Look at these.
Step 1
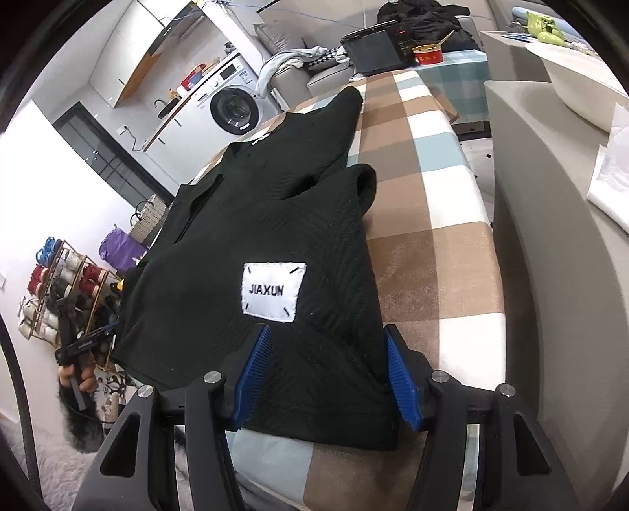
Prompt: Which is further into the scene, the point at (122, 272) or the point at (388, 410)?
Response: the point at (122, 272)

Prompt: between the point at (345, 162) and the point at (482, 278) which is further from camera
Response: the point at (345, 162)

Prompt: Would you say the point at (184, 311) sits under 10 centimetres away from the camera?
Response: nope

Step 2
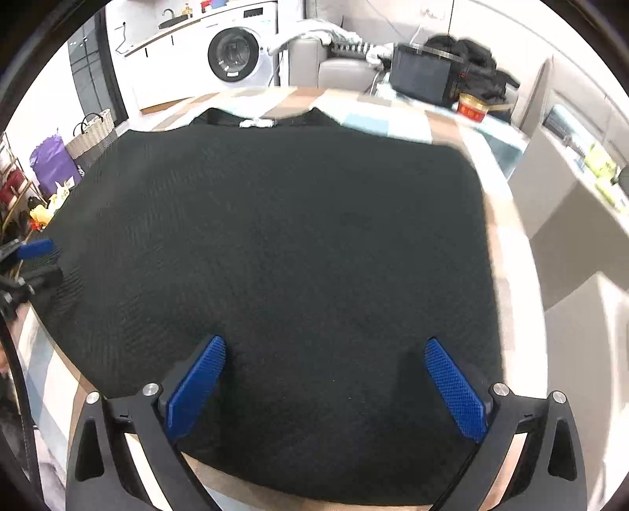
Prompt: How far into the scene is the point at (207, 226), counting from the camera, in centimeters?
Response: 16.9 centimetres

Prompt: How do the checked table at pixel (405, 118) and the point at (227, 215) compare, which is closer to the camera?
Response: the point at (227, 215)

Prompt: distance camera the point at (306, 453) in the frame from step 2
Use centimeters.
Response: 9.8 centimetres

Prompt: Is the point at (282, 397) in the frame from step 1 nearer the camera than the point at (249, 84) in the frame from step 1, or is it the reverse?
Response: the point at (282, 397) in the frame from step 1

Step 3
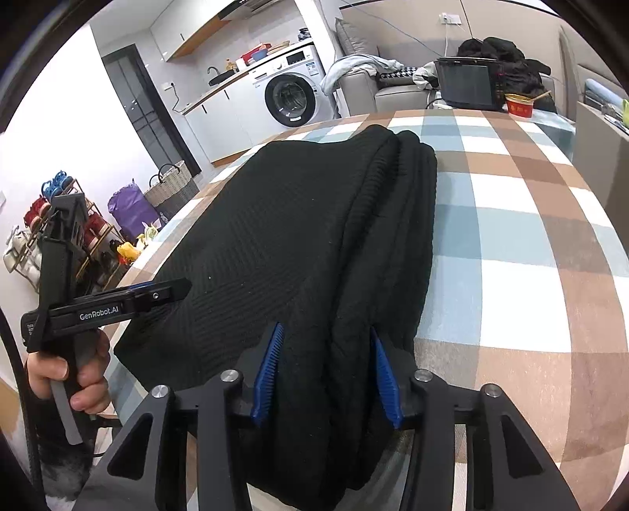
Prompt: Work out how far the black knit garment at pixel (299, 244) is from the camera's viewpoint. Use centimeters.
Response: 20.1 centimetres

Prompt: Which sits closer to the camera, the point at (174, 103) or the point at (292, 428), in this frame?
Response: the point at (292, 428)

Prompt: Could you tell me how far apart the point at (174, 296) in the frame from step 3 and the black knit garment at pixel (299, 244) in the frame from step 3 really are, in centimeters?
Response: 13.0 centimetres

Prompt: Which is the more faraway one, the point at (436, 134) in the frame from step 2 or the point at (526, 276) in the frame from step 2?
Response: the point at (436, 134) in the frame from step 2

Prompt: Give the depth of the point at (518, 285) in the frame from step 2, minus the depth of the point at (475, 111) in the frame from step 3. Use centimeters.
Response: -20.9 centimetres

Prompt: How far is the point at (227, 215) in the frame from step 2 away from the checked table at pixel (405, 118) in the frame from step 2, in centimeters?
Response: 37.6 centimetres

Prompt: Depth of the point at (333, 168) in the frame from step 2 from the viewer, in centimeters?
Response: 21.1 centimetres

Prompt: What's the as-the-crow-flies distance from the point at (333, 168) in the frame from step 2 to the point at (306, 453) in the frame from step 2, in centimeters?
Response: 21.9 centimetres

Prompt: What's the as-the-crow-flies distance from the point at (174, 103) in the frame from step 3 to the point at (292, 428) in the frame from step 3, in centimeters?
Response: 388.2 centimetres

